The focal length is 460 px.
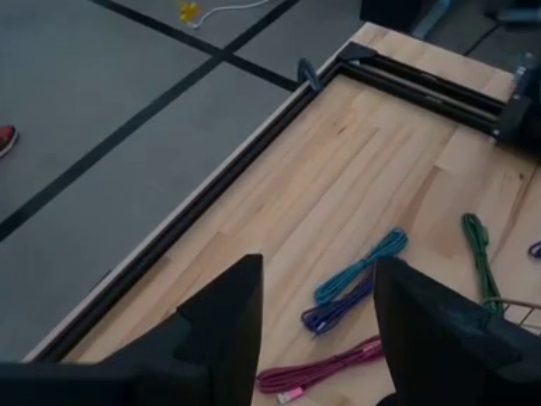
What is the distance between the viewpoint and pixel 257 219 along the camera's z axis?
27.04 inches

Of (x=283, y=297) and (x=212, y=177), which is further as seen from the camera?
(x=212, y=177)

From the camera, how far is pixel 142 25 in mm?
2525

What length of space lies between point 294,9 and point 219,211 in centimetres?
221.6

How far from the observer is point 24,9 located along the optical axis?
2.653 meters

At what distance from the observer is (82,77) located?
7.449 ft

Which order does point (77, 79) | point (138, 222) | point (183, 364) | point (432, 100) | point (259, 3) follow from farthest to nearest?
point (259, 3)
point (77, 79)
point (138, 222)
point (432, 100)
point (183, 364)

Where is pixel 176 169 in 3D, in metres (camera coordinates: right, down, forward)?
(-0.388, -0.139, 1.892)

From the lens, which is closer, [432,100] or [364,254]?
[364,254]

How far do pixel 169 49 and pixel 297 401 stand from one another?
219.7cm

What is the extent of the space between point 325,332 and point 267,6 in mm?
2411

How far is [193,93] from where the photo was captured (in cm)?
217.5

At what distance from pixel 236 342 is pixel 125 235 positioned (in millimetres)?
1717

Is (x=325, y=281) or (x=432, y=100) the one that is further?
(x=432, y=100)

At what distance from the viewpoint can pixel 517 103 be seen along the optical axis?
2.478 feet

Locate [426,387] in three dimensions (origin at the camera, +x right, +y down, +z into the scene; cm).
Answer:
(2.7, 3.2, 7.8)

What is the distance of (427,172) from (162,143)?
1.456m

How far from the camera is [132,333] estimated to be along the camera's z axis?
590 mm

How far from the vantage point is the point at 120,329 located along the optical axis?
1.946ft

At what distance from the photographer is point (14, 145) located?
2006 millimetres

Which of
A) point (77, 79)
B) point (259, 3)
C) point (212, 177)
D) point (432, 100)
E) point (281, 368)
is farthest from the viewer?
point (259, 3)

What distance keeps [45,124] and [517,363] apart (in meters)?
2.312

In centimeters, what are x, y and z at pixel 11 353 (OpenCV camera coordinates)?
(-81.6, 47.5, 145.1)
